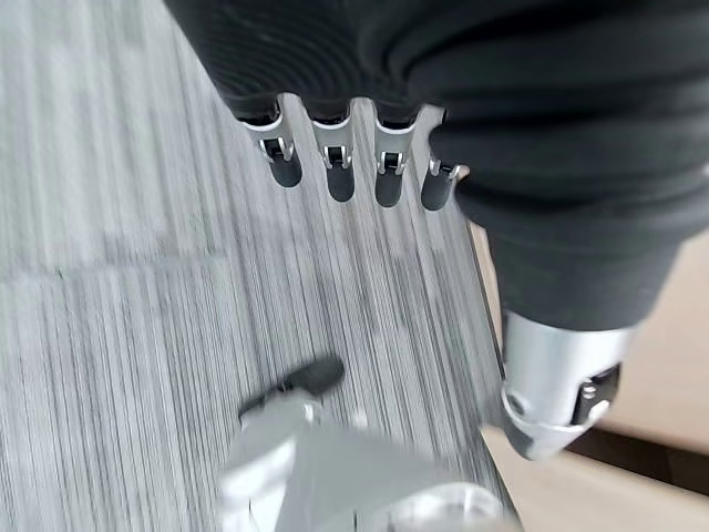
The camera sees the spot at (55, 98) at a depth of 20.2in.
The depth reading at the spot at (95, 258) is 19.8in.
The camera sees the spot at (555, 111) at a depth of 1.8in.
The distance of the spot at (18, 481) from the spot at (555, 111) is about 26.3in.
